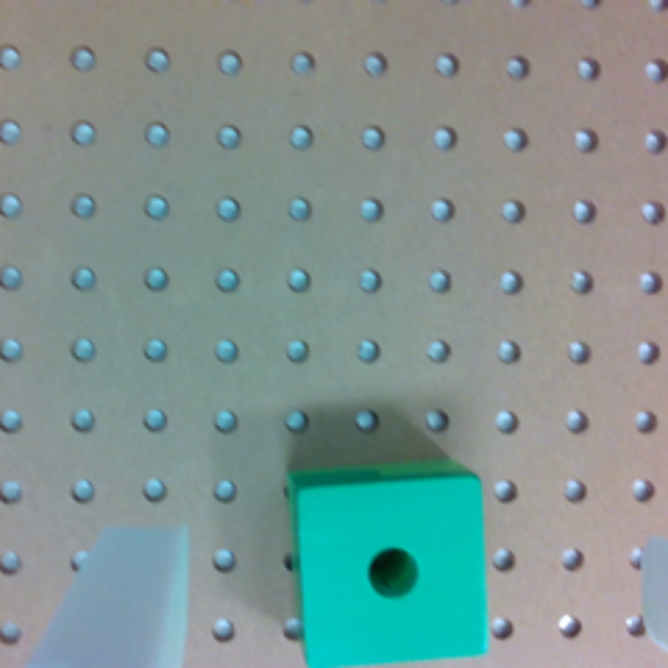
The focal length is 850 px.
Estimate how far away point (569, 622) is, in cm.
30.3
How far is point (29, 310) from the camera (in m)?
0.290
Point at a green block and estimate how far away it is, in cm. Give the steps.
Pixel: (391, 535)
Edges: (295, 570), (483, 556)
Apparent size = √((483 − 295)² + (570 − 556)²) = 189 px
Physical size ≈ 5.9 cm
Distance = focal length × physical size / apparent size = 850 × 5.9 / 189 = 26.5 cm
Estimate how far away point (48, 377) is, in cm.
29.1
